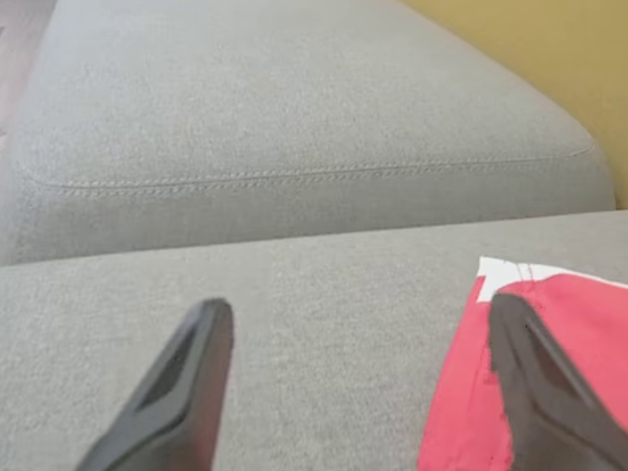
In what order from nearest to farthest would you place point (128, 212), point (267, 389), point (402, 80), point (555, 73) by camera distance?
point (267, 389) < point (128, 212) < point (402, 80) < point (555, 73)

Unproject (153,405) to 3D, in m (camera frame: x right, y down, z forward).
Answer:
(-0.020, 0.021, 0.082)

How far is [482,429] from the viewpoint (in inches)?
8.25

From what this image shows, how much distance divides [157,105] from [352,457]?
42.5 cm

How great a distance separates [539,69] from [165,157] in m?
0.493

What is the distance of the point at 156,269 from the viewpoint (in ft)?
1.100

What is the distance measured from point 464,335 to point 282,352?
0.251ft

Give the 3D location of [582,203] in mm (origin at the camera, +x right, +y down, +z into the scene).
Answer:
(255, -30, 603)

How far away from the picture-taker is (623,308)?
0.819ft

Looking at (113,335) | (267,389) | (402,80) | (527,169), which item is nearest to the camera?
(267,389)

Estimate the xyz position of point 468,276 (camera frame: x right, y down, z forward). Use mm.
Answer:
(78, 21, 323)

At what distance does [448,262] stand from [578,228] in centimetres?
9.9

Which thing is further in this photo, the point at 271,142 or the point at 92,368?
the point at 271,142

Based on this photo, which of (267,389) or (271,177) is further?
(271,177)

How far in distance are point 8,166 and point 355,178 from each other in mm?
281

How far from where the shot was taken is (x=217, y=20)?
781 mm

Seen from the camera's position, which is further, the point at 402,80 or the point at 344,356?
the point at 402,80

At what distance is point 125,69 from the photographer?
25.06 inches

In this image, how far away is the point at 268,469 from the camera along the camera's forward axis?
0.702 feet

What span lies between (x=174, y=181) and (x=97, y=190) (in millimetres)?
57

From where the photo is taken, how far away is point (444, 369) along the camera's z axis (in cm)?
24.9

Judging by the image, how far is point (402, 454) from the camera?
8.60 inches

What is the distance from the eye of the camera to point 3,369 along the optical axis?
259 mm
